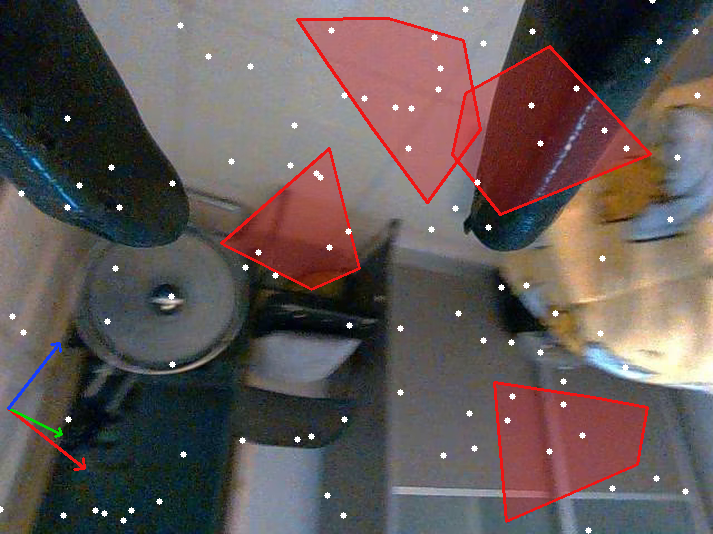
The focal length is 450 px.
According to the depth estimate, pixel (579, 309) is 801 millimeters from the camera.
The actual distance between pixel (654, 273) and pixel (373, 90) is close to 634 millimeters.
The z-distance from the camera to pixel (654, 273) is 682 millimeters.
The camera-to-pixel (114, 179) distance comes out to 77 millimeters.
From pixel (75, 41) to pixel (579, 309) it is 859 millimeters.
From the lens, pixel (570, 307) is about 825 millimeters away.
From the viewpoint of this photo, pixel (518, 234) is 85 millimeters away.
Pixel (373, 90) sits 966 millimeters from the camera.
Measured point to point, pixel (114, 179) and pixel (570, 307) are 868 millimeters apart.
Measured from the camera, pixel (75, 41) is 72 millimeters away.
